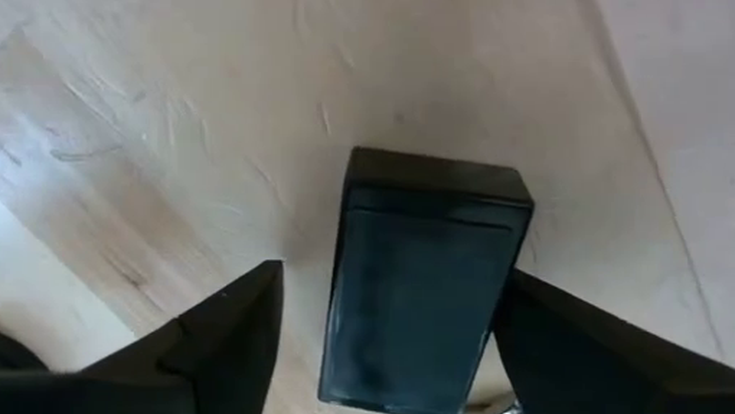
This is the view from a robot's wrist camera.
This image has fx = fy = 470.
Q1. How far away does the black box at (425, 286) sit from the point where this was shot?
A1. 3.5 inches

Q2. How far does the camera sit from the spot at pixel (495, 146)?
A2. 3.7 inches

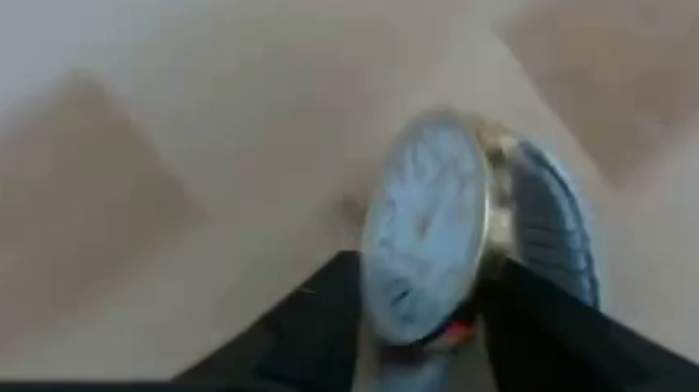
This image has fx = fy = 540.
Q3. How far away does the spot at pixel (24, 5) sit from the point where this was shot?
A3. 4.3 inches

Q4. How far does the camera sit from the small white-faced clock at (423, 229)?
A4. 3.6 inches

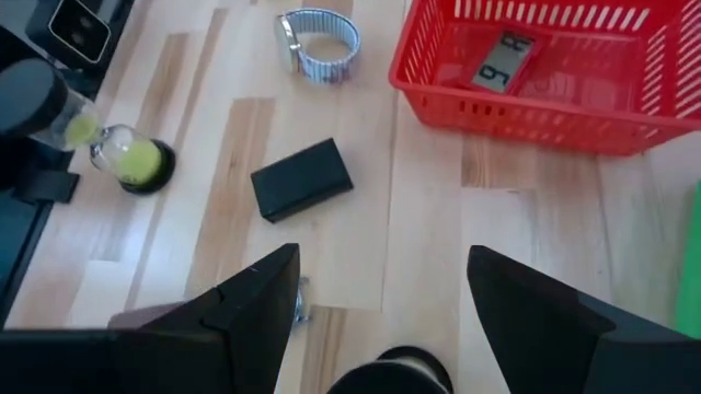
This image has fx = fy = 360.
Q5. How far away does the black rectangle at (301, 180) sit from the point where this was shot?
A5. 9.1 inches

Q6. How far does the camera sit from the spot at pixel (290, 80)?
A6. 11.0 inches

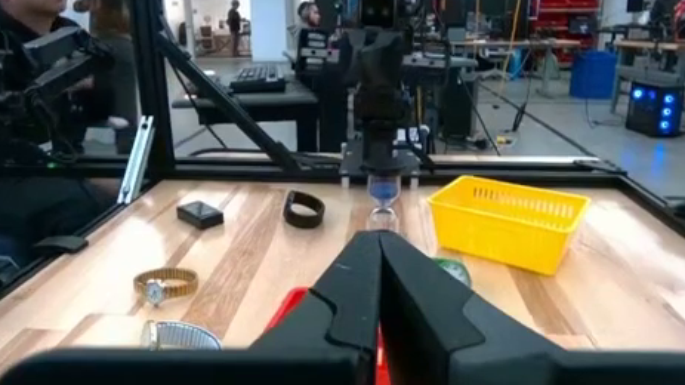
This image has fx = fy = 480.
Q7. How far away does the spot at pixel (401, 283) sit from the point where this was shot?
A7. 3.2 inches

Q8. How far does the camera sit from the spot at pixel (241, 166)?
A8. 31.7 inches

